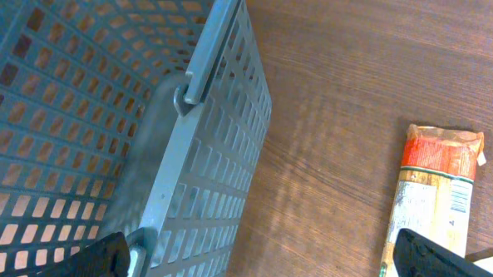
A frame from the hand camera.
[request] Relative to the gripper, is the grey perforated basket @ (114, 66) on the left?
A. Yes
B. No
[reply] A
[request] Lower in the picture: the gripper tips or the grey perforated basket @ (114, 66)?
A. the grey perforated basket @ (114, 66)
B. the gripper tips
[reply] B
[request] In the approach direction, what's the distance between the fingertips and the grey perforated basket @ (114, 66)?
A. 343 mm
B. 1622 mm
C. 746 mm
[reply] A
